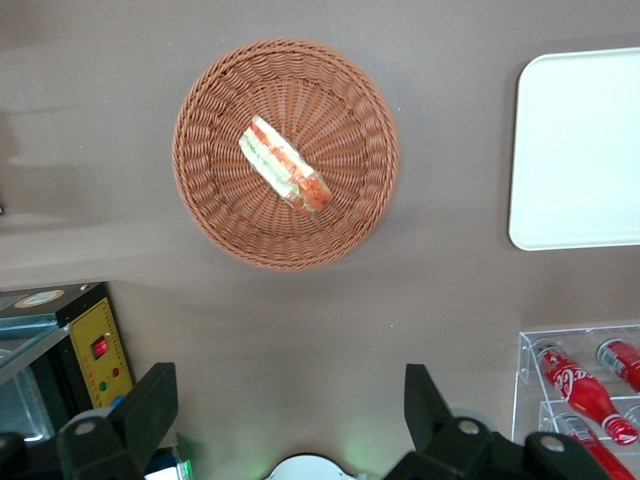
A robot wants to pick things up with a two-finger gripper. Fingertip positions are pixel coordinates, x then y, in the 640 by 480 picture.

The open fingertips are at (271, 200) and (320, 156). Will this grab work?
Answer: Yes

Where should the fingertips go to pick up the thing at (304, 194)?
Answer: [[270, 194], [310, 154]]

